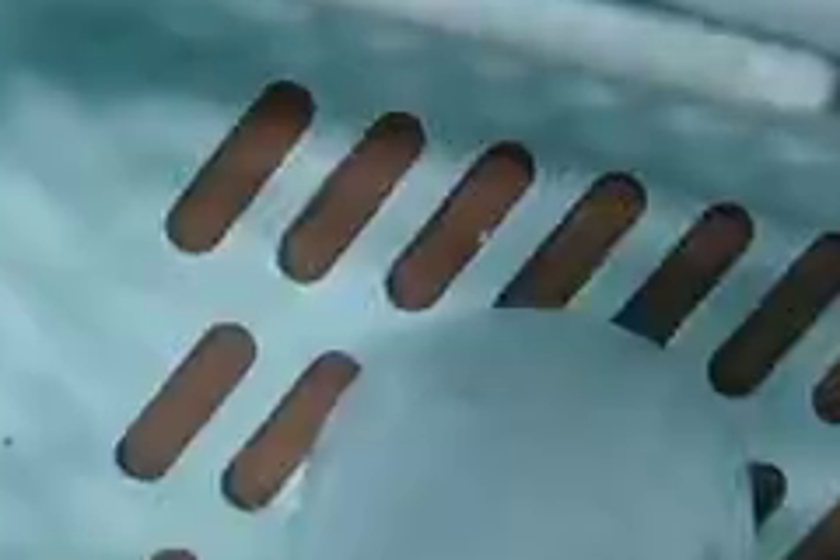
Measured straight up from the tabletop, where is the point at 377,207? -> 0 mm
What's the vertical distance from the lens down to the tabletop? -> 217 mm
